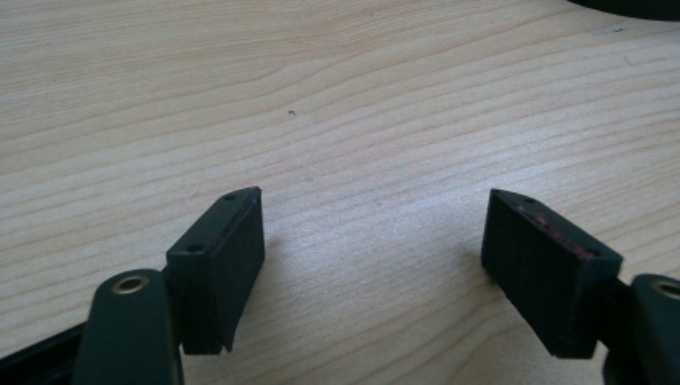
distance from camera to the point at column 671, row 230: 11 cm.
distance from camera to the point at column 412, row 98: 14 cm.
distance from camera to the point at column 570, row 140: 13 cm.
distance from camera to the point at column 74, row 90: 14 cm.
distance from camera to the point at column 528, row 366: 9 cm.
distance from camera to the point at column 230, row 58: 15 cm.
